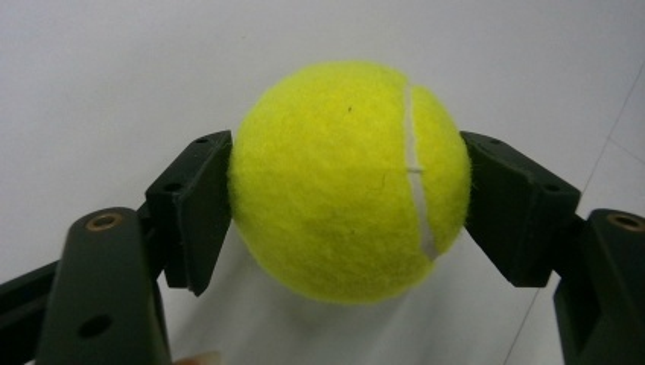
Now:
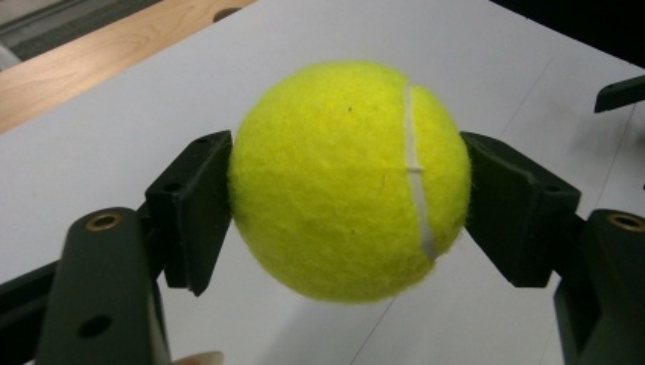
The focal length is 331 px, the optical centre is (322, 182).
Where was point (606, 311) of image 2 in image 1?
on the gripper
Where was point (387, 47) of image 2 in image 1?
out of view
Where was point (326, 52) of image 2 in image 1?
out of view
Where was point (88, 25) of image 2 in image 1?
out of view
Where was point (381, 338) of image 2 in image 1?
out of view
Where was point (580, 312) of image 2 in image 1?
on the gripper
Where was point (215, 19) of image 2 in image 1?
out of view
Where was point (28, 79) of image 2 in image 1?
out of view
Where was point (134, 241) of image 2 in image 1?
on the gripper
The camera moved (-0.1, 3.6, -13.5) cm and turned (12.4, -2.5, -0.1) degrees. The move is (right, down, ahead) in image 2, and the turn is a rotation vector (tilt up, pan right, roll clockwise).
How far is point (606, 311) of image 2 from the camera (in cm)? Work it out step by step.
Same point in image 1: it moves with the camera, so can't triangulate
Depth: about 5.6 cm
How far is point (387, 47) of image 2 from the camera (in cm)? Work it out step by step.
Same point in image 1: out of view, so can't triangulate
Depth: about 35.5 cm
